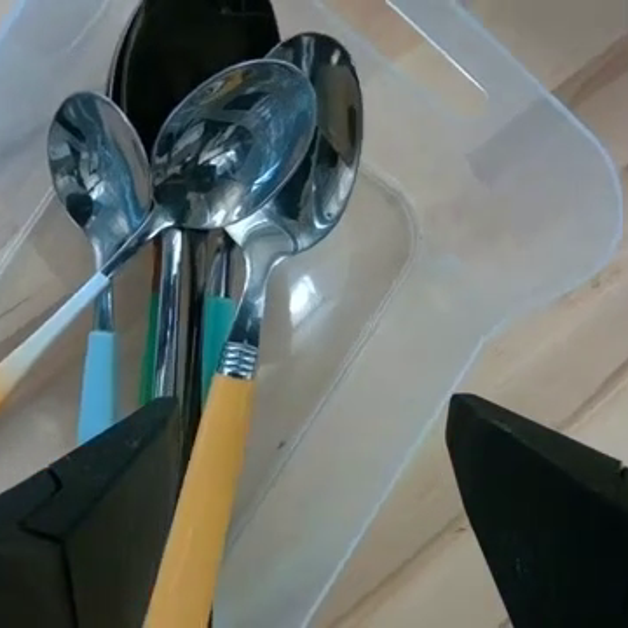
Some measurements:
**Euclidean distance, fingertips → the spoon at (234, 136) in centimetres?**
about 7.8 cm

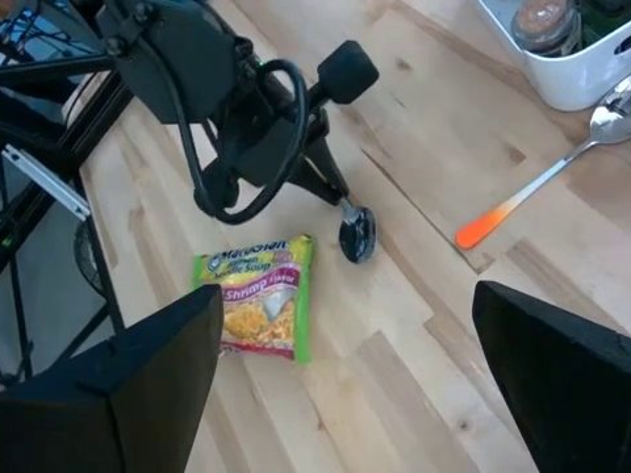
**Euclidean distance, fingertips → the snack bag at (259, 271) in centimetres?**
about 28.3 cm

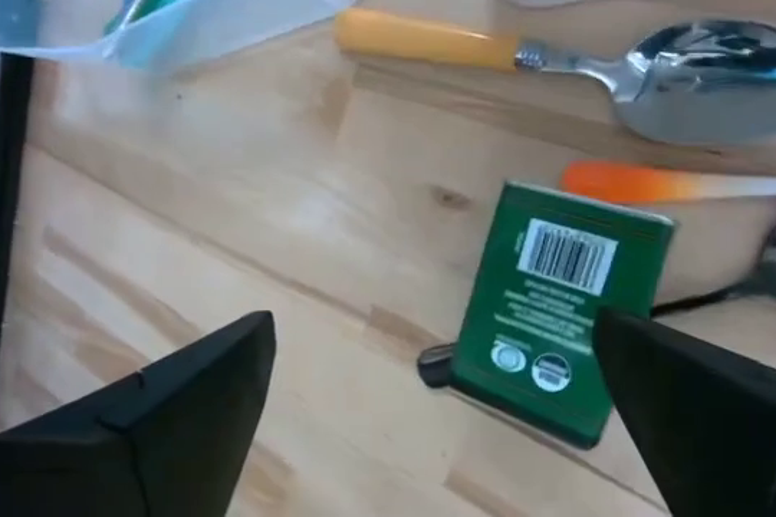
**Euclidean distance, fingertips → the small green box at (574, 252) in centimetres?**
about 7.0 cm

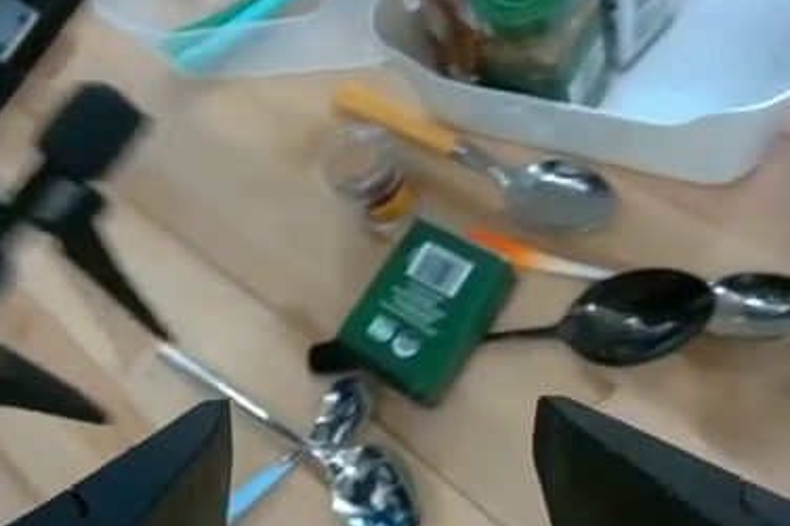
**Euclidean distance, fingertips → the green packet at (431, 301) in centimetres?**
about 23.2 cm

